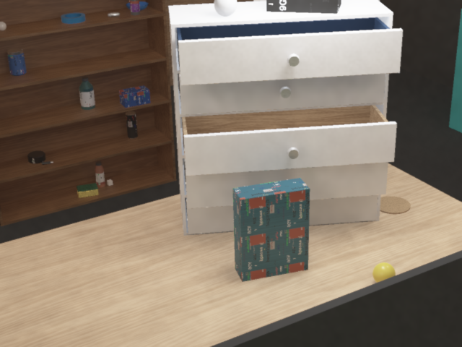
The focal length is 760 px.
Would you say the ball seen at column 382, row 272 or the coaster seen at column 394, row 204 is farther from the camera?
coaster
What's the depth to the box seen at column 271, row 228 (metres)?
1.75
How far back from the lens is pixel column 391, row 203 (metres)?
2.12
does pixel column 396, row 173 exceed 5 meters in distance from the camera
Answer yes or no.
No
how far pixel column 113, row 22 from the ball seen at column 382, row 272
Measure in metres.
2.15
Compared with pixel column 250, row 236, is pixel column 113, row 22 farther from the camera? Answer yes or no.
Yes
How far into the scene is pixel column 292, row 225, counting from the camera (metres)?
1.76
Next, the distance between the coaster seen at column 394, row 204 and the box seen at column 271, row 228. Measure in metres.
0.51
